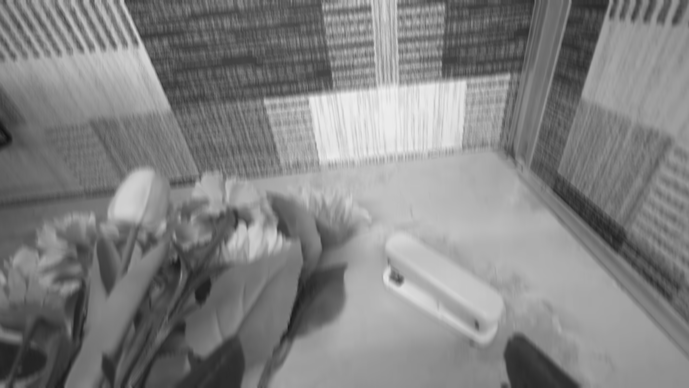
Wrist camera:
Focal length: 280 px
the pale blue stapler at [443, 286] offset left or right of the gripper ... Right 5 centimetres
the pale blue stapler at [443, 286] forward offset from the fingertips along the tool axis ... 11 centimetres
